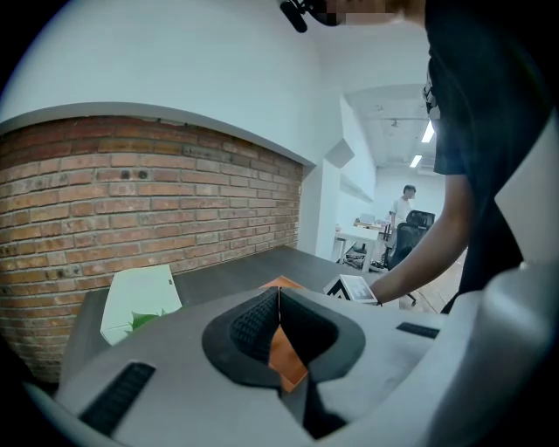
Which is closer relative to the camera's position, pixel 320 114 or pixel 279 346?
pixel 279 346

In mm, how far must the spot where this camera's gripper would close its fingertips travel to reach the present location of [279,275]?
566

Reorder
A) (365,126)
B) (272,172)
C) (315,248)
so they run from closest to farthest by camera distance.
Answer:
1. (272,172)
2. (315,248)
3. (365,126)

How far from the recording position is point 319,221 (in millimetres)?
1103

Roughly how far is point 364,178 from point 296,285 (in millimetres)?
3278

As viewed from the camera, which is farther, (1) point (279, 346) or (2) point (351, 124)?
(2) point (351, 124)

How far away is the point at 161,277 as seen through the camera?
15.27 inches

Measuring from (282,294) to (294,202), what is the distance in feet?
3.47

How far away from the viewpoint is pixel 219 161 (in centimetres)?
60.4

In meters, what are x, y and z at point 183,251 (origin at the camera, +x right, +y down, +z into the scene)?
(-0.458, 0.136, 0.544)

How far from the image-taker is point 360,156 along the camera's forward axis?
2294 mm

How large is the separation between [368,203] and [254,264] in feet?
16.72

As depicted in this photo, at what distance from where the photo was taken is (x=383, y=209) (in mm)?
4063

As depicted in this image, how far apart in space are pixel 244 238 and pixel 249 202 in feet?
0.75

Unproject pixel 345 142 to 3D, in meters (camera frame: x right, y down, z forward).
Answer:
(0.538, -0.665, 0.921)

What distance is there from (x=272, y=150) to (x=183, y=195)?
2.064 ft

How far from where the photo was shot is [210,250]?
64.6 cm

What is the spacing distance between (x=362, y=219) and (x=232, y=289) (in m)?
3.50

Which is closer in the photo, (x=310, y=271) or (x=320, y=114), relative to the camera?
(x=310, y=271)

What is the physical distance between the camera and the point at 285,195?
1.02m

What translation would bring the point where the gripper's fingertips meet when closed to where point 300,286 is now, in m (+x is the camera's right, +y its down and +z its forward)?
(0.064, 0.162, 0.311)

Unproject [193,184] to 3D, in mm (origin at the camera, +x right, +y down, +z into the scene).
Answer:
(-399, -180, 535)

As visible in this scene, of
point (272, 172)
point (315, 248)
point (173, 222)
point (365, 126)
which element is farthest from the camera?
point (365, 126)

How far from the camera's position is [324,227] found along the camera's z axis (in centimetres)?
120.0

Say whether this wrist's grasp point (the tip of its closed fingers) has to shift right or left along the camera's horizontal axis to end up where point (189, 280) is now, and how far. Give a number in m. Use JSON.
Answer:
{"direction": "left", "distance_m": 0.413}

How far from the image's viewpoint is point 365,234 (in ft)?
5.67

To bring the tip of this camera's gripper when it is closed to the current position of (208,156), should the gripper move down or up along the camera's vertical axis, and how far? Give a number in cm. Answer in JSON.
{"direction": "up", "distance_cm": 37.9}
